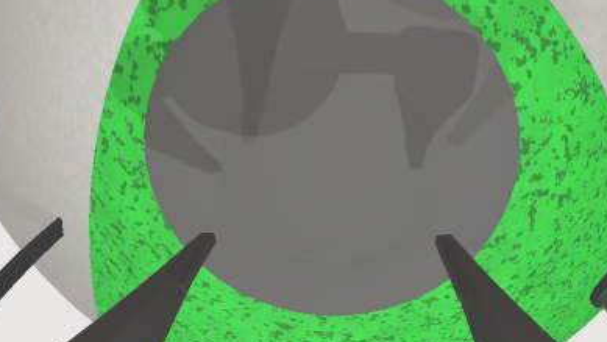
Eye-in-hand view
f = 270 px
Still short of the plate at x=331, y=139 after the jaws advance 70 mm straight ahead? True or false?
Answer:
false
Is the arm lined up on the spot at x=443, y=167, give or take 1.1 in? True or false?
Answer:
false
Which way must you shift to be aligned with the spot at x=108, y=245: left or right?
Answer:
left
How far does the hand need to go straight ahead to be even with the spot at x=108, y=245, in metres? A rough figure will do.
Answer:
Around 0.05 m forward.
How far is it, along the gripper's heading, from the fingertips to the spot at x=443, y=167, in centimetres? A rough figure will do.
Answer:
I'd say 4 cm.
